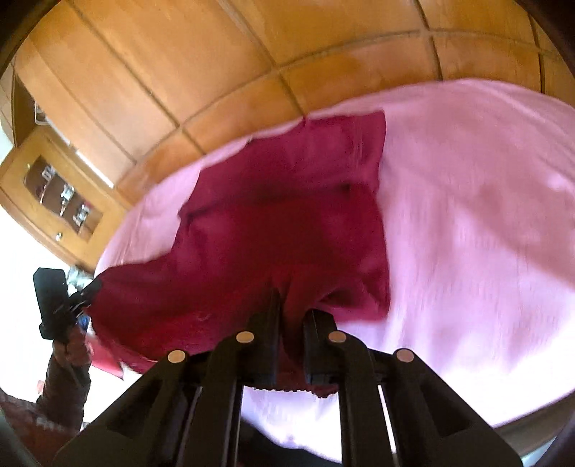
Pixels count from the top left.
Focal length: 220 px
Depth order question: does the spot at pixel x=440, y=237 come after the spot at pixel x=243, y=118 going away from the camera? no
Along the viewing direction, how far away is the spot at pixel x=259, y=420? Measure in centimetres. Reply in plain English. I'd estimate 18.2 centimeters.
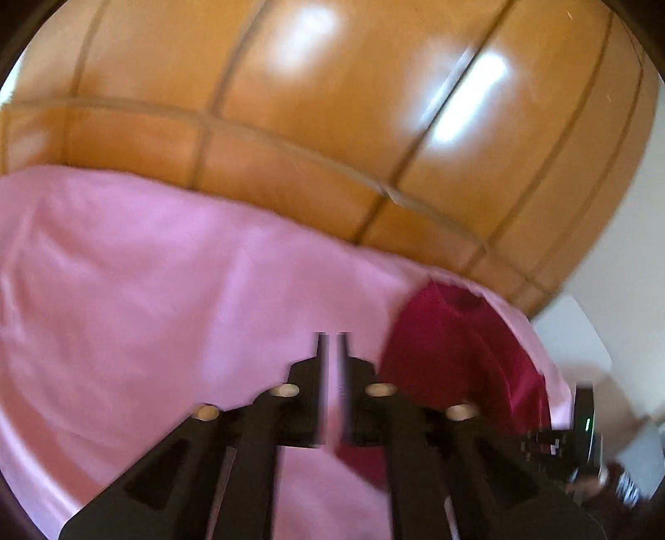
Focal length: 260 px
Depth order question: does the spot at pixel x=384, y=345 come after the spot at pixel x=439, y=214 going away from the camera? no
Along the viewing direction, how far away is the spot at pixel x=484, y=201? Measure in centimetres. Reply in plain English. I'd estimate 51.0 centimeters.
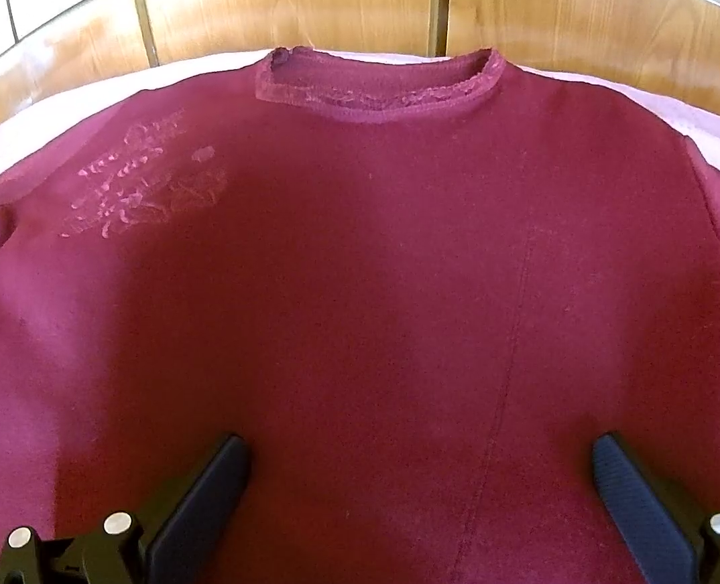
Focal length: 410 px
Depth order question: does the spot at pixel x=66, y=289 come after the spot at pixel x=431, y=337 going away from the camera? yes
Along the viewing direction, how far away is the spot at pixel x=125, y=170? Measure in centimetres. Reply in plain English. I'd estimate 20.2 centimeters.
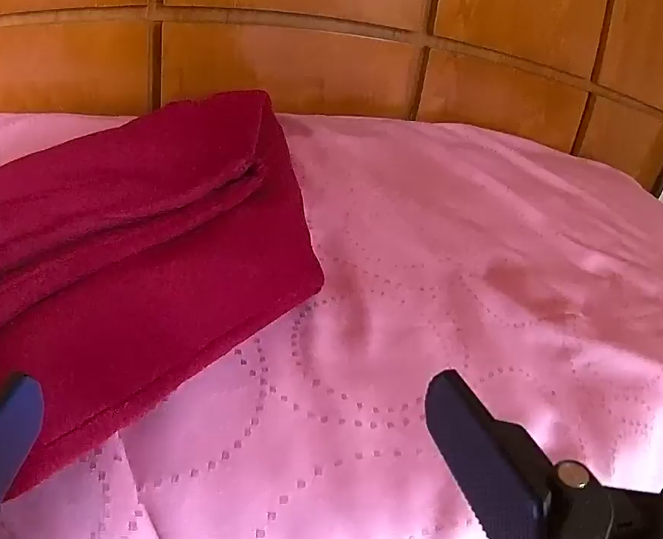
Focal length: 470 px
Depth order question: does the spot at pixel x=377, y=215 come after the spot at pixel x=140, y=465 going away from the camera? yes
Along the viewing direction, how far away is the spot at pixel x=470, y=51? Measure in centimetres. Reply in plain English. I'd estimate 70.0 centimeters.
